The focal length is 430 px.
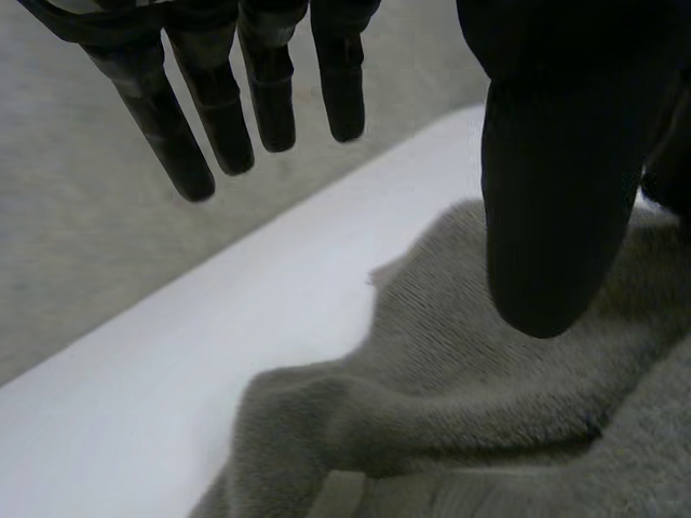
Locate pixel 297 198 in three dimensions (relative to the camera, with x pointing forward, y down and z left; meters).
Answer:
(0.758, -0.115, 0.088)

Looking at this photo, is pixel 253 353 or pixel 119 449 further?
pixel 253 353

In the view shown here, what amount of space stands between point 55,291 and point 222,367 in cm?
31.2

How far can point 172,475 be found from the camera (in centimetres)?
32.3

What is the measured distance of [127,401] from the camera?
0.419m

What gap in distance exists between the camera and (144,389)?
0.428 metres

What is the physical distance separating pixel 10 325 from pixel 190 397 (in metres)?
0.328

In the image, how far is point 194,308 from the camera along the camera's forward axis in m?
0.553

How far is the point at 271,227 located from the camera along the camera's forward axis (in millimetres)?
710

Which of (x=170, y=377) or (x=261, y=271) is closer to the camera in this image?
(x=170, y=377)

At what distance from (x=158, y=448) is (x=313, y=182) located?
1.734ft

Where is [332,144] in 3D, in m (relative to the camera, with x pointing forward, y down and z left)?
(0.785, -0.220, 0.027)

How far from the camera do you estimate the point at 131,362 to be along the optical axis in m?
0.484

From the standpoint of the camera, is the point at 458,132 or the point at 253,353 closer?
the point at 253,353

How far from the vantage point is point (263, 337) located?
1.490 ft

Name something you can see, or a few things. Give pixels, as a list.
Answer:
- towel (486, 400)

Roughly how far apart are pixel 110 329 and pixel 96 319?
3.9 centimetres

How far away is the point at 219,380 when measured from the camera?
0.407 m
